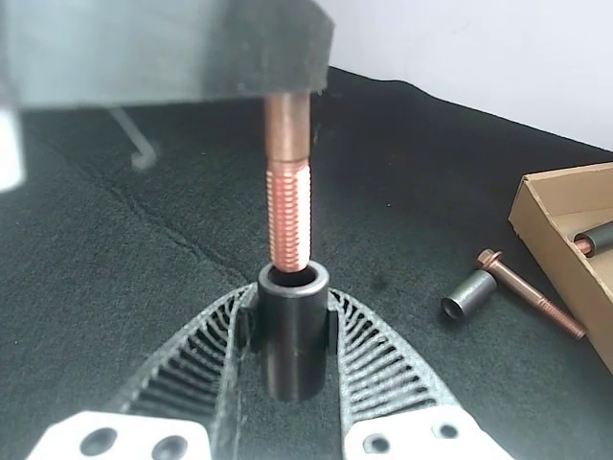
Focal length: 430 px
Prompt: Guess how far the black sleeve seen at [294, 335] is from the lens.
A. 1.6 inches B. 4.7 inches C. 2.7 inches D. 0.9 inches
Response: B

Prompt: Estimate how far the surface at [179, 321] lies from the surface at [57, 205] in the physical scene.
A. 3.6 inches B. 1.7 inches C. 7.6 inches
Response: C

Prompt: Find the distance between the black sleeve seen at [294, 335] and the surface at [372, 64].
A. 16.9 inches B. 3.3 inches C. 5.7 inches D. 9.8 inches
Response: A

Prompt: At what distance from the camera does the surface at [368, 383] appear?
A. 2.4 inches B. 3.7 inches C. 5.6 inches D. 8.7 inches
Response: B

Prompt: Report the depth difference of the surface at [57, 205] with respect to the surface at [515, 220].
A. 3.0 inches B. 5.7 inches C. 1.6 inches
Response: A

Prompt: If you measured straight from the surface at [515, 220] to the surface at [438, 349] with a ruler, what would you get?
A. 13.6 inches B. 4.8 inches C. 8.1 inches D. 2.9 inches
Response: B

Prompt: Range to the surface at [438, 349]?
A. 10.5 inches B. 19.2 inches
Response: A

